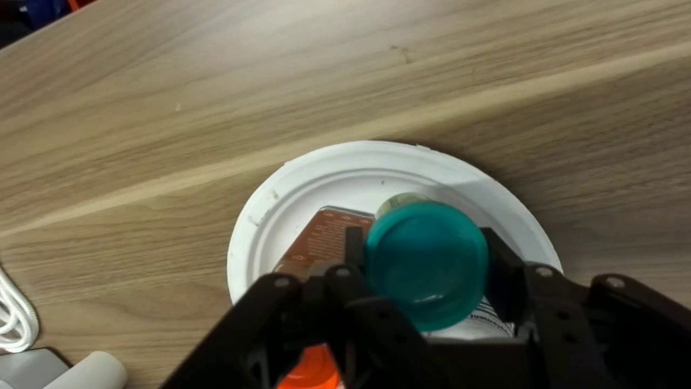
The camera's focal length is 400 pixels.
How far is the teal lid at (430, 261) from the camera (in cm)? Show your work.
Physical size ≈ 5.0 cm
Opposite edges: (381, 217), (477, 304)
Size in the image = √((477 - 381)² + (304 - 217)²) = 130 px
Distance from the camera = focal length × physical size / size in the image = 400 × 5.0 / 130 = 15.4 cm
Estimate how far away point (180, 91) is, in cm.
25.7
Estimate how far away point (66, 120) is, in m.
0.289
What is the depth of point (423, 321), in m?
0.154
